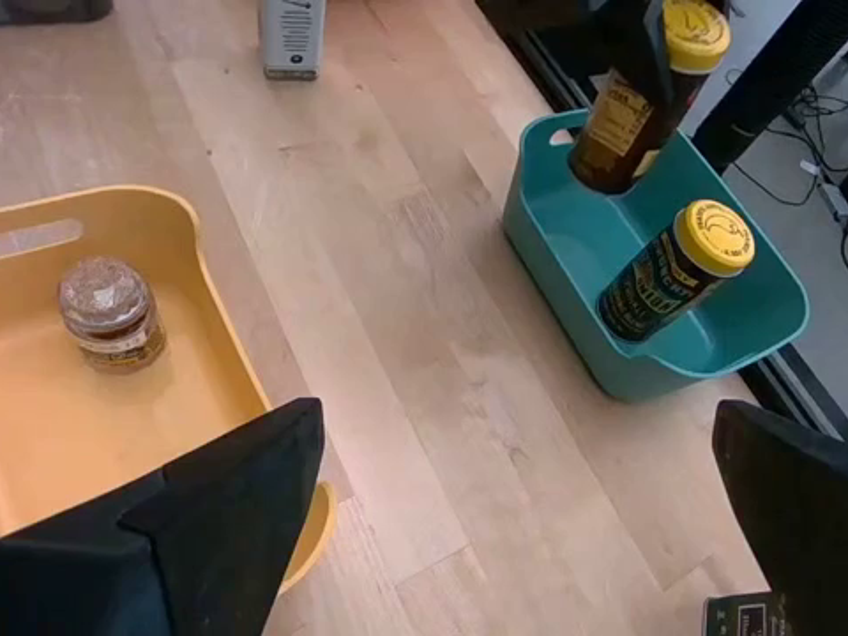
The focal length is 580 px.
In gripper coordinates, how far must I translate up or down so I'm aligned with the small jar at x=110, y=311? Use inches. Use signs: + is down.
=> 1.3
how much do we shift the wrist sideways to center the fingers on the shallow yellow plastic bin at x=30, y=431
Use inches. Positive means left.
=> 8.9
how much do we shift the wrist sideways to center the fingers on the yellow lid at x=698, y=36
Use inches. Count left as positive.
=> -4.1
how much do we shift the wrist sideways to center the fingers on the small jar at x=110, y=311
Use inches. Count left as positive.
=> 6.9
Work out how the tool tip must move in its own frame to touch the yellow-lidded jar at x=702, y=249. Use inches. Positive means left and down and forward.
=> [-4.9, 0.8, 8.9]
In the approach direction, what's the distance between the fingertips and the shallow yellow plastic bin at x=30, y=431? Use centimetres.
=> 14.7
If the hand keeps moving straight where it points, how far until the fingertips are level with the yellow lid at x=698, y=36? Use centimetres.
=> 21.9
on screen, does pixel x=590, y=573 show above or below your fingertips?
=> below
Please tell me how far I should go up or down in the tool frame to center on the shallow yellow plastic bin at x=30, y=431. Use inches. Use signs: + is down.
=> 3.7
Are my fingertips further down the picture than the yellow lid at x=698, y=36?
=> yes
